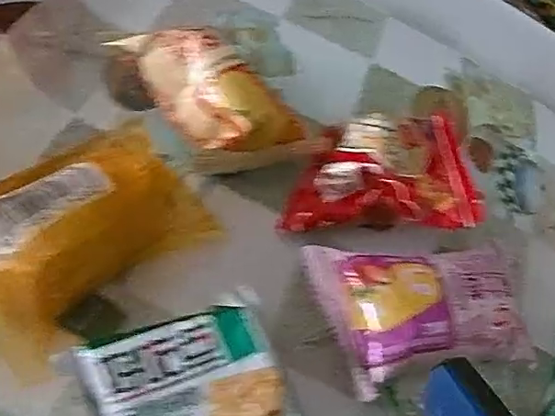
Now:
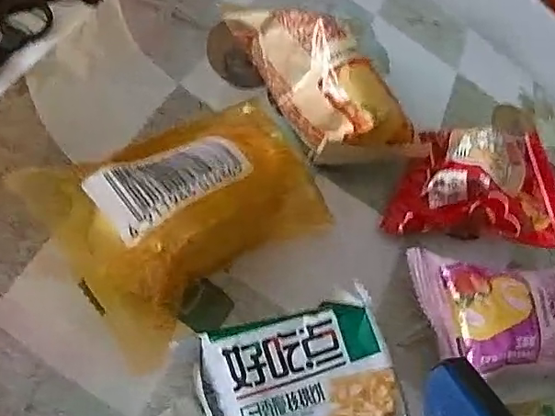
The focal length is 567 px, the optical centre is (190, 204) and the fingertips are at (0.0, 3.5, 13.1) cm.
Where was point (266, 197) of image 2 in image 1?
[141, 212]
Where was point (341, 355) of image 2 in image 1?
[220, 357]
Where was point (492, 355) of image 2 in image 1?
[395, 345]
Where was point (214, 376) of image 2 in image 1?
[93, 384]
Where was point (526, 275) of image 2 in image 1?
[437, 259]
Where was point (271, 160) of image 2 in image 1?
[138, 176]
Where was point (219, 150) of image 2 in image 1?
[81, 173]
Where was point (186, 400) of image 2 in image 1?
[76, 408]
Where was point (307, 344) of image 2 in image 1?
[183, 348]
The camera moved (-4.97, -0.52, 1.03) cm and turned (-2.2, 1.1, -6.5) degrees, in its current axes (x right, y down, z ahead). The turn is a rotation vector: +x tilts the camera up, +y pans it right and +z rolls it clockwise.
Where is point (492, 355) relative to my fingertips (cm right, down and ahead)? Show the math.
In image 1: (395, 345)
Lens distortion: too large to triangulate
Estimated depth ≈ 18.9 cm
Right of the camera ≈ 11.5 cm
Down from the camera ≈ 5.8 cm
Offset = (right, down, depth) − fingertips = (11.5, 5.8, 18.9) − (0.0, 3.5, 13.1) = (11.5, 2.3, 5.8) cm
Between the fingers? no
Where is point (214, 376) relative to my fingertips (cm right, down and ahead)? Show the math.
In image 1: (93, 384)
Lens distortion: small
Corrected for the turn = (93, 384) rotated by (2.2, -1.1, 6.5) degrees = (64, 348)
Disparity in x = 64 − 214 = -150 px
Pixels from centre = 64 − 190 = -126 px
Depth = (focal length × move right − pixels from centre × move ahead) ÷ disparity = (567 × (-4.97) − (-126) × 1.03) ÷ (-150) = (-2817.99 − (-129.78)) ÷ (-150) = -2688.21 ÷ (-150) = 17.9 cm
Right of the camera ≈ 0.8 cm
Down from the camera ≈ 5.6 cm
Offset = (right, down, depth) − fingertips = (0.8, 5.6, 17.9) − (0.0, 3.5, 13.1) = (0.8, 2.1, 4.8) cm
Between the fingers? no
